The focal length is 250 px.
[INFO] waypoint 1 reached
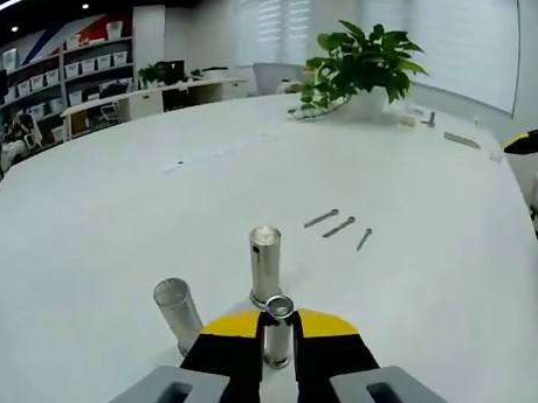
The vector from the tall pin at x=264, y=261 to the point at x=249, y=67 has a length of 416.7 cm.
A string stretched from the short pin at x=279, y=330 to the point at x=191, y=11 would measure 660.2 cm.
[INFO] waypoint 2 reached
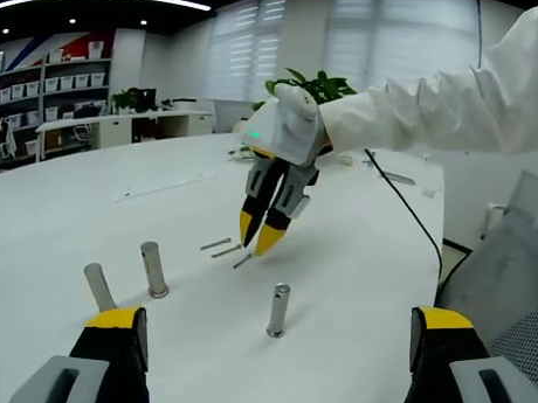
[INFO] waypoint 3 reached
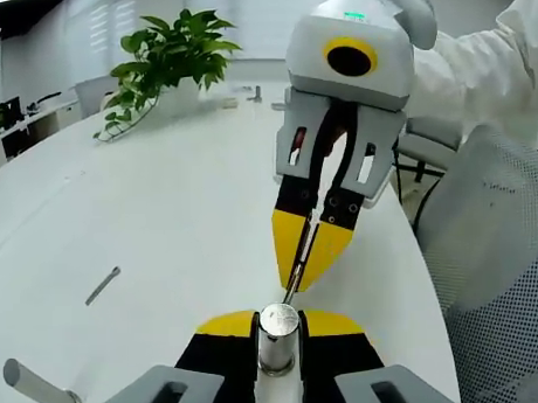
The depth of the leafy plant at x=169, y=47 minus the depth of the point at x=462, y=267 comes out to 36.6 cm.
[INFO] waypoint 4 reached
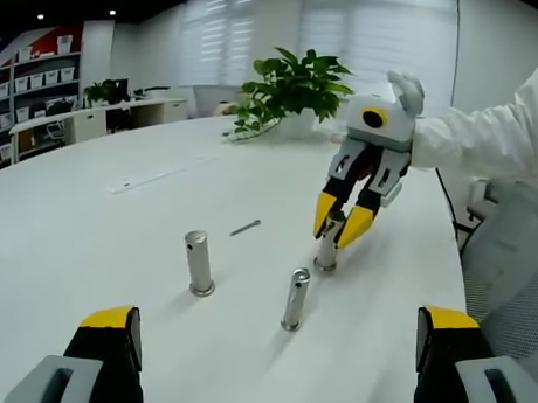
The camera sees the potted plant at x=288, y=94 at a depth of 82.0 cm.
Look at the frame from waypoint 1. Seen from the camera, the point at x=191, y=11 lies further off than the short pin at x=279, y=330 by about 429.8 cm.
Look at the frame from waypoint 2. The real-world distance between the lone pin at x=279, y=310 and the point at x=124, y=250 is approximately 24.6 cm.
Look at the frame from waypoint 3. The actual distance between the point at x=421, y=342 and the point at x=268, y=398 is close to 12.8 cm.
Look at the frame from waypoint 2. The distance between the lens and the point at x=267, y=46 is 302.2 cm.
